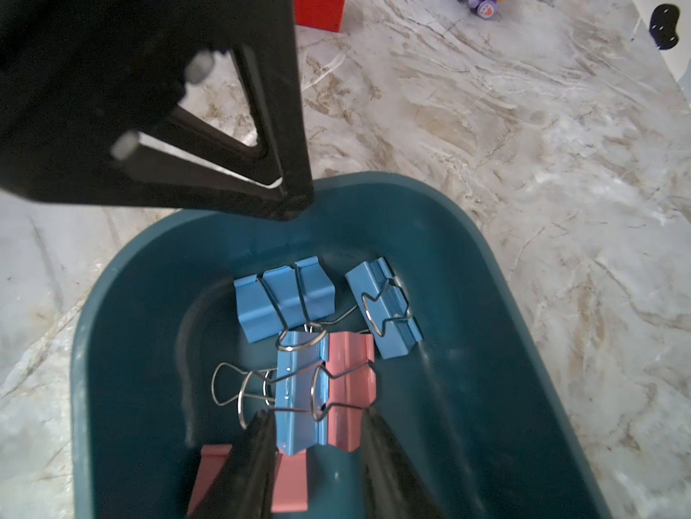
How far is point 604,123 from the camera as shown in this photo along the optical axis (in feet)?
0.922

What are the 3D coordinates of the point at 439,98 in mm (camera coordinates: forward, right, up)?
(248, 77, 124)

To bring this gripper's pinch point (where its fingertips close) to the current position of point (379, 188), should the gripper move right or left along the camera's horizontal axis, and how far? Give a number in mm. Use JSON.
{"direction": "right", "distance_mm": 23}

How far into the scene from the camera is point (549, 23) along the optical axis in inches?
12.23

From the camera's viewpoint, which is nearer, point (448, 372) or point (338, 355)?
point (338, 355)

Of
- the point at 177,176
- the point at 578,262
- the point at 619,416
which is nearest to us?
the point at 177,176

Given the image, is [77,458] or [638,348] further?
[638,348]

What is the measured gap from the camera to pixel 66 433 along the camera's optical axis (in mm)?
131

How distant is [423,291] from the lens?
0.174 metres

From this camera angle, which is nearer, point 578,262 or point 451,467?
point 451,467

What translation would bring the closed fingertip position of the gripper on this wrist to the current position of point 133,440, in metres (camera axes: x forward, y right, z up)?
(0.005, -0.070, -0.012)

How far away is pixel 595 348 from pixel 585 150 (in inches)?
6.13

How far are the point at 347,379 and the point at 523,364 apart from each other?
0.248 ft

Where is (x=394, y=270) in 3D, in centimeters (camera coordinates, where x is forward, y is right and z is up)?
(18.2, 2.9, -0.6)

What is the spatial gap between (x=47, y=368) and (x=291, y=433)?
13.1 cm

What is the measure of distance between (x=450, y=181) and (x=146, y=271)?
0.204 m

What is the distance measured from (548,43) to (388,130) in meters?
0.206

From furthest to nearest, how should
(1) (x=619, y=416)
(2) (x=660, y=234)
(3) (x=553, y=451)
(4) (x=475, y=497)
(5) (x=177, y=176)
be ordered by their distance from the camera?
1. (2) (x=660, y=234)
2. (1) (x=619, y=416)
3. (4) (x=475, y=497)
4. (3) (x=553, y=451)
5. (5) (x=177, y=176)

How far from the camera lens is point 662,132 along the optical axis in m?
0.294

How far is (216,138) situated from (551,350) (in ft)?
0.743

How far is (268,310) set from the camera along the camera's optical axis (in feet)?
0.483

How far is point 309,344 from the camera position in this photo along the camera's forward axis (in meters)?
0.145

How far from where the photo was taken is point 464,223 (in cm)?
13.4

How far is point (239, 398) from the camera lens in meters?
0.148

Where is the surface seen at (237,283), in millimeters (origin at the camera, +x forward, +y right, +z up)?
(156, -60, -13)

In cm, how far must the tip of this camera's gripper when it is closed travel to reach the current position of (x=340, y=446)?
5.3

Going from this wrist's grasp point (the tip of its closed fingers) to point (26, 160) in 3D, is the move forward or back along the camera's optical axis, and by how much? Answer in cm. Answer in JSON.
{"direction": "back", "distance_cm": 5.2}
